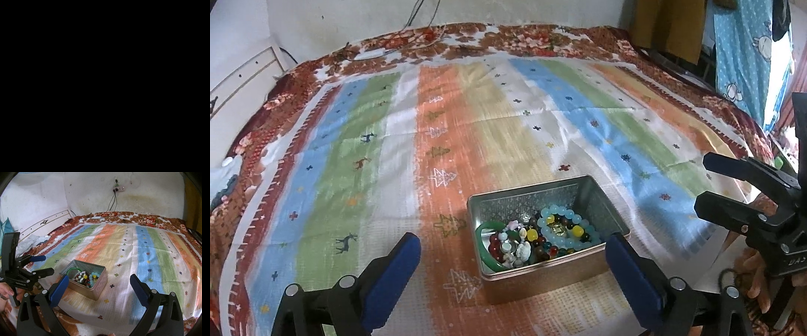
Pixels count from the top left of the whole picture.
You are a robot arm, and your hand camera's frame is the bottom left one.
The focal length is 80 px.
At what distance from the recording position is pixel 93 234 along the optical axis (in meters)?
0.63

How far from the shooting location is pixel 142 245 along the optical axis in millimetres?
418

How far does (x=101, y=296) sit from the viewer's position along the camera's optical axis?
0.720ft

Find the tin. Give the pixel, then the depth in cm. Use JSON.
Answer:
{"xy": [99, 285], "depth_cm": 21.0}

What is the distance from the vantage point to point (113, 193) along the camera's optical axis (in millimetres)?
860

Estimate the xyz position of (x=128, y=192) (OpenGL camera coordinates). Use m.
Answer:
(0.386, 0.876, -0.775)

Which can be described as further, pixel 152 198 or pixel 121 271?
pixel 152 198

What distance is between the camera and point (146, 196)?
2.326 ft

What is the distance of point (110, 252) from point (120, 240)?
0.435 ft

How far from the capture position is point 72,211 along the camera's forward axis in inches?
50.32

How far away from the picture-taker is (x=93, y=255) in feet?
1.35

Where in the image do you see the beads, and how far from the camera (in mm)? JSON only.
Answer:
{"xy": [88, 278], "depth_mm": 280}

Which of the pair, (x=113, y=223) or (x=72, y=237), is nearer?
(x=72, y=237)

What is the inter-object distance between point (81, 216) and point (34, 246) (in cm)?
88.6

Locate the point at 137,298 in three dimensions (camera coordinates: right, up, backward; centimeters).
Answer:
(11.4, -13.6, -19.4)

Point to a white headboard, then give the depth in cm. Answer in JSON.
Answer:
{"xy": [44, 222], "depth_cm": 83.7}

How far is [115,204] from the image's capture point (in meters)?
0.97

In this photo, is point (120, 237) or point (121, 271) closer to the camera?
point (121, 271)

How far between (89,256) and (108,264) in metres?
0.11

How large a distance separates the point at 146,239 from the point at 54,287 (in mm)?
561
